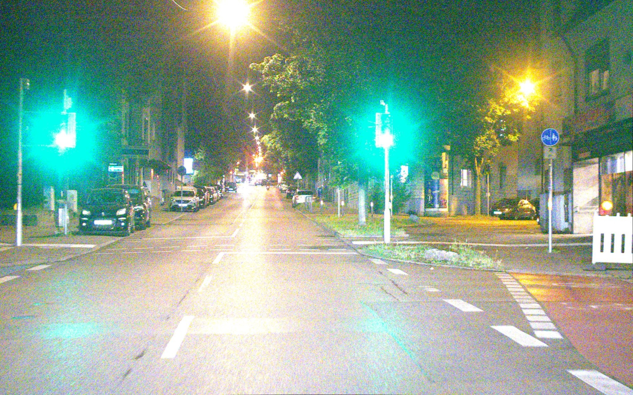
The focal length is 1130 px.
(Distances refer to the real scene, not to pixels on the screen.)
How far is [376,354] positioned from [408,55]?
84.6 ft

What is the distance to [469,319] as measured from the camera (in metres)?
13.3

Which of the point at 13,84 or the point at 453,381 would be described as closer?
the point at 453,381

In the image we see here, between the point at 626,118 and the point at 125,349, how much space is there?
72.7 ft

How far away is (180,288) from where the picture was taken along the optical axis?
1700 cm

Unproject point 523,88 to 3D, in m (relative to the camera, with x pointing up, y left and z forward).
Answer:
(6.36, -12.72, 68.74)

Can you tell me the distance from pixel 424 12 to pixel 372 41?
92.3 inches

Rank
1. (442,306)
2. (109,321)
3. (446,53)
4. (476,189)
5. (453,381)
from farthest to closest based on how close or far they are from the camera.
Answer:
(476,189) > (446,53) > (442,306) > (109,321) > (453,381)

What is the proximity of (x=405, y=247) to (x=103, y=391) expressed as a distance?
2021cm

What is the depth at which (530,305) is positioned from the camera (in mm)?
14999

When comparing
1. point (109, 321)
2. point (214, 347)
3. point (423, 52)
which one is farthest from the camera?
point (423, 52)

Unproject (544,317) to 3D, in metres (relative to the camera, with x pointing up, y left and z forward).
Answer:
(-1.47, -2.75, 13.49)

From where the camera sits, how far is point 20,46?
4449cm

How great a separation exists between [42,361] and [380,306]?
571 centimetres

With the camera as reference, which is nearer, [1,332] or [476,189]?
[1,332]

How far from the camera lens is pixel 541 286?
1848cm

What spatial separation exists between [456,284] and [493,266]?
12.8ft

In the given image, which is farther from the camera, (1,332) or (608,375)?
(1,332)

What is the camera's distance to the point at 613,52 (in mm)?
34797

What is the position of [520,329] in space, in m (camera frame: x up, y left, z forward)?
(-1.47, -2.24, 12.32)

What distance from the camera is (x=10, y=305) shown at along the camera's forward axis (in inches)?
601

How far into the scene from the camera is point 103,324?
12762 millimetres

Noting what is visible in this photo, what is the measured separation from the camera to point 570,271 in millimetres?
22107
